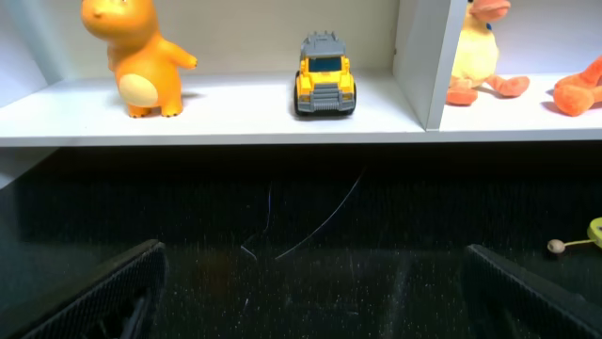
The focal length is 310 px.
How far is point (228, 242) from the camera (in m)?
0.304
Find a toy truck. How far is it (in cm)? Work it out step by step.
Pixel: (324, 83)
Edge pixels: (297, 74), (351, 73)
Apparent span = sqrt((351 - 297)^2 + (74 - 73)^2) = 54 px
True span: about 5.4 cm
Depth = focal length * true span / apparent span = 310 * 5.4 / 54 = 31.0 cm
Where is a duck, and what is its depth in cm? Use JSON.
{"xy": [477, 52], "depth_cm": 32.6}
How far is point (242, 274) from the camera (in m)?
0.271
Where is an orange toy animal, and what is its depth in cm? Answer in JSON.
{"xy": [578, 90], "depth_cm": 28.5}
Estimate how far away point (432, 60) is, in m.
0.266
